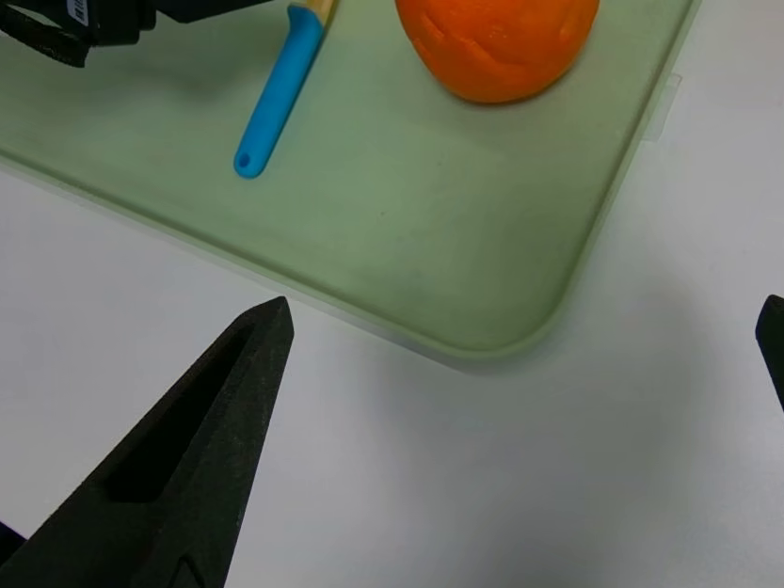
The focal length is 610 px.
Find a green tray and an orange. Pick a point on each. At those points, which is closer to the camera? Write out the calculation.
Green tray: pixel (421, 208), depth: about 25.0 cm
Orange: pixel (496, 45), depth: about 20.2 cm
Comparison: 20.2 < 25.0
Closer: orange
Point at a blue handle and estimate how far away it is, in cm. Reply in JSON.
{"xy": [303, 39], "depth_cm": 26.9}
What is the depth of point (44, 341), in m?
0.278
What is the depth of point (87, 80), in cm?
30.6
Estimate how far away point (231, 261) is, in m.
0.263
